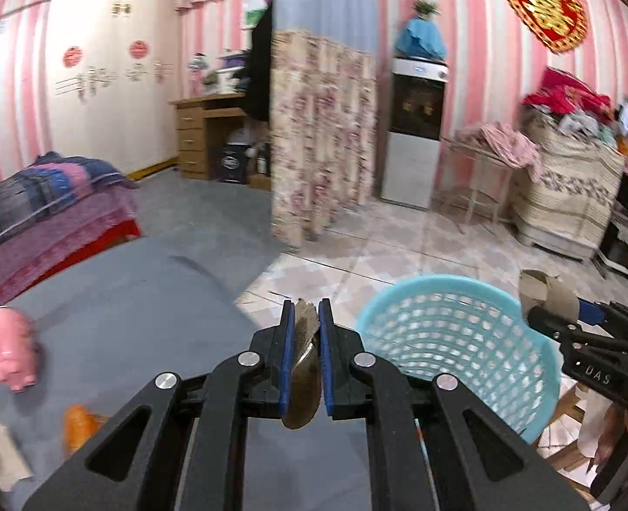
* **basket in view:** yes
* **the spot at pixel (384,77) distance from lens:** 160 cm
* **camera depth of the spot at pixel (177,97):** 231 cm
